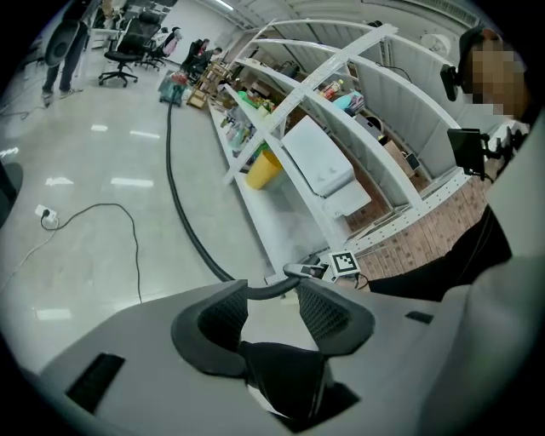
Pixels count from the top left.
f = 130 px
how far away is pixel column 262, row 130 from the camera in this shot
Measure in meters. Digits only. 0.877
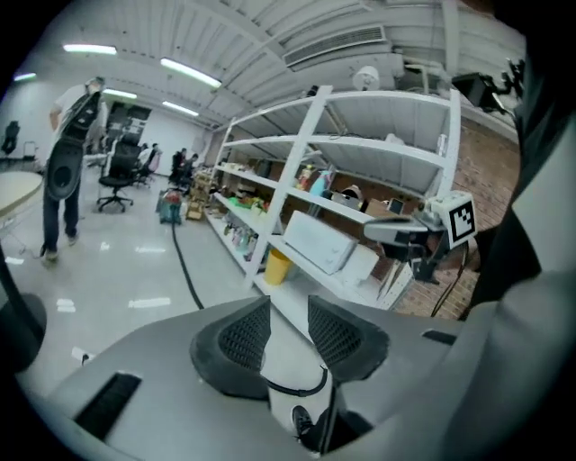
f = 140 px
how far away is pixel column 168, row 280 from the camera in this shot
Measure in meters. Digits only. 0.917
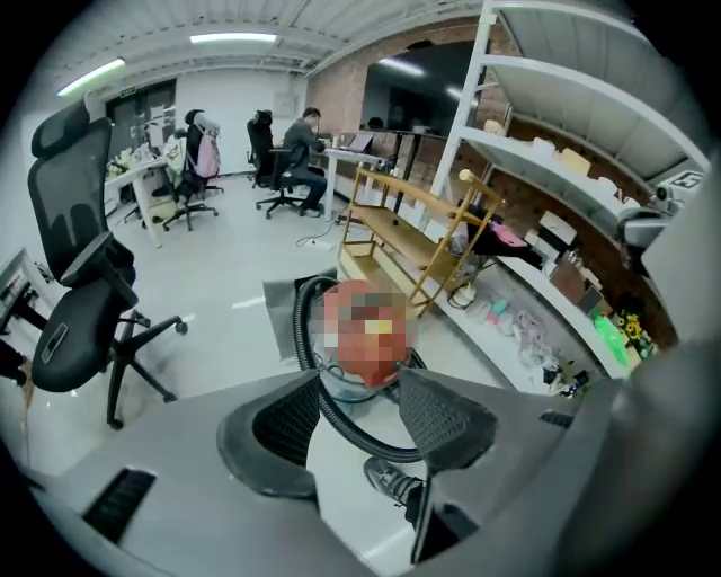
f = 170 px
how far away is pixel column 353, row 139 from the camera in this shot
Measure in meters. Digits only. 1.757
